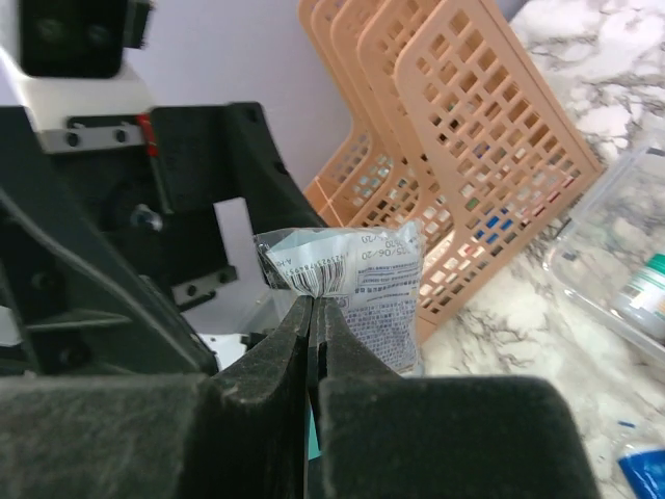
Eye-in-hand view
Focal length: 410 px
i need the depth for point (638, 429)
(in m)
0.33
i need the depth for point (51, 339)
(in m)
0.15
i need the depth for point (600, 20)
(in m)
0.51
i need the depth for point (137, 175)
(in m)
0.20
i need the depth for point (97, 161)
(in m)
0.18
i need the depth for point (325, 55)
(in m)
0.56
